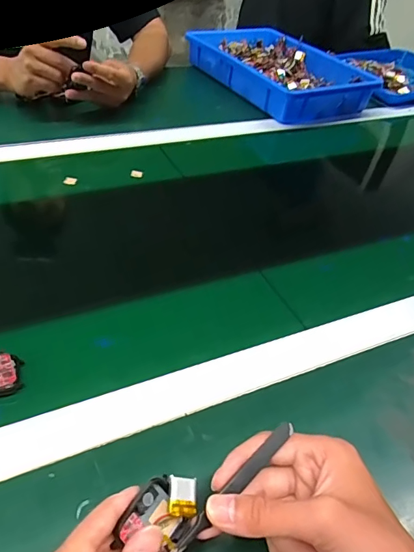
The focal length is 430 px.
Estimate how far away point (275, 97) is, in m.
0.896
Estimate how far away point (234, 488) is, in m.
0.268
